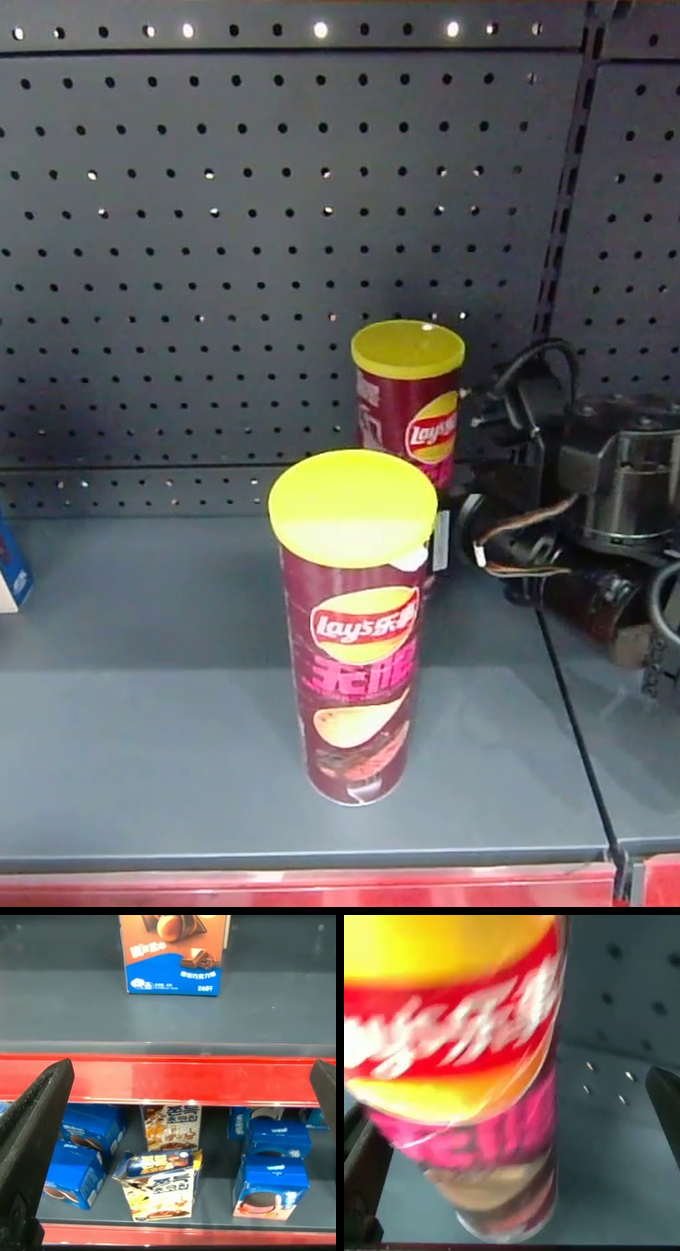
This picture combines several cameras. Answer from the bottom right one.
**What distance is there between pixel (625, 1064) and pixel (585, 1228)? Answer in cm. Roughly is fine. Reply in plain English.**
Measured point to point, pixel (625, 1064) and pixel (585, 1228) are 10 cm apart.

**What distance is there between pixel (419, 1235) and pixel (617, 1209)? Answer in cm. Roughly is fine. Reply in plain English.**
Measured point to point, pixel (419, 1235) and pixel (617, 1209) are 13 cm apart.

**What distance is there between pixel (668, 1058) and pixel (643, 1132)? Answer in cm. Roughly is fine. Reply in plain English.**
Measured point to point, pixel (668, 1058) and pixel (643, 1132) are 7 cm apart.

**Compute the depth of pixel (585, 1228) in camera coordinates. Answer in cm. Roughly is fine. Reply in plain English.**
The distance between the lens and pixel (585, 1228) is 19 cm.

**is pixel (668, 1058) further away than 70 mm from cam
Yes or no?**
yes

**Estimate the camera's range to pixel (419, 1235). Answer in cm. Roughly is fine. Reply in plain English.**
Measured from the camera, pixel (419, 1235) is 19 cm away.

